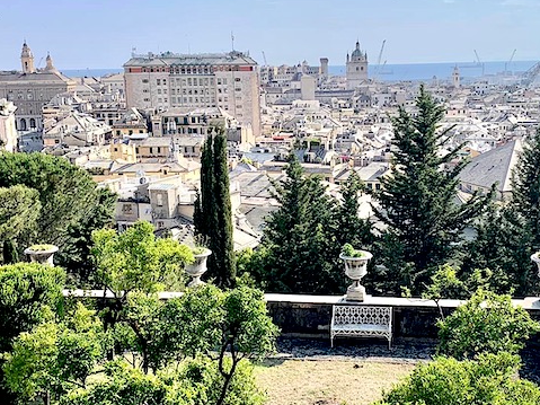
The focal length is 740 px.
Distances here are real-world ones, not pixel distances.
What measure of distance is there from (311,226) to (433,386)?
559 inches

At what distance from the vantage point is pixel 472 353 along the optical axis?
9412 mm

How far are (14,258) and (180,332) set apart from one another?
7884 mm

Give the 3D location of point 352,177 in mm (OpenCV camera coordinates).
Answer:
(2505, -747, 22362)

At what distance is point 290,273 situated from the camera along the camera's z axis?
19.4 metres

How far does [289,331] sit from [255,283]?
255 inches

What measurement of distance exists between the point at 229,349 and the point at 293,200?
44.9 feet

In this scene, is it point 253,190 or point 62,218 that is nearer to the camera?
point 62,218

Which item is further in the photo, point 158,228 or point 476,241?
point 158,228

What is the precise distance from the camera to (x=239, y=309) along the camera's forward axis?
7.54 meters

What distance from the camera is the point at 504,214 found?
22.2 metres

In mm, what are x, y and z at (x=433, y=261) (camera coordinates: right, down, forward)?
(4562, 1637, 20301)

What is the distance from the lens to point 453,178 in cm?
2136

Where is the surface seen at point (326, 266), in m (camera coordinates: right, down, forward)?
(1.43, 1.62, 18.57)

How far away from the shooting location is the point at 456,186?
69.3ft

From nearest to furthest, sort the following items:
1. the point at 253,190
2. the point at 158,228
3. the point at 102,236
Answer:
the point at 102,236 < the point at 158,228 < the point at 253,190

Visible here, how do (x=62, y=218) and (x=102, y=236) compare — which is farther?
(x=62, y=218)

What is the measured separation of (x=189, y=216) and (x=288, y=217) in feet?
104

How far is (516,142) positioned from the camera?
5568 centimetres

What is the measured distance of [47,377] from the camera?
264 inches

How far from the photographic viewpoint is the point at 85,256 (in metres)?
23.3

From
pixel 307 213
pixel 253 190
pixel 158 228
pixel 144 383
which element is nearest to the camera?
pixel 144 383

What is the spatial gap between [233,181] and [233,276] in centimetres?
5026
